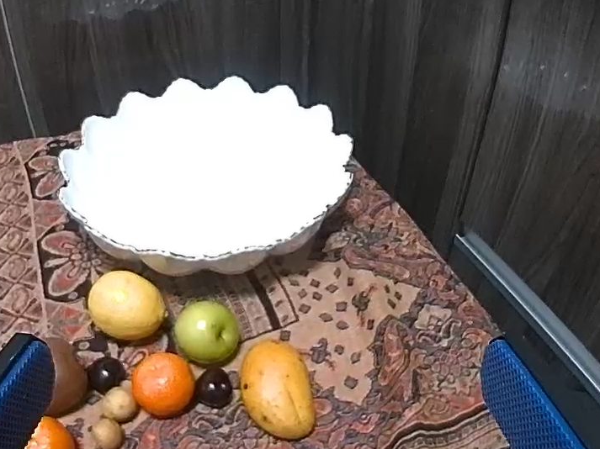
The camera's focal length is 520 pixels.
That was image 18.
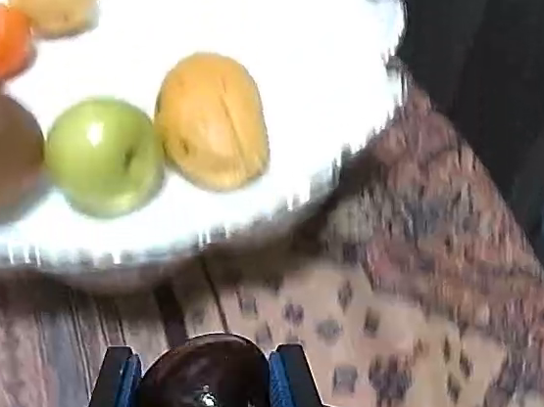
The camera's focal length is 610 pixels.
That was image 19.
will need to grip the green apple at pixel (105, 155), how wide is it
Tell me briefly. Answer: Approximately 4.8 cm.
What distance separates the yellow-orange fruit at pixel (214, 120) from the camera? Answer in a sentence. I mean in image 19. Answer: The depth is 25.4 cm.
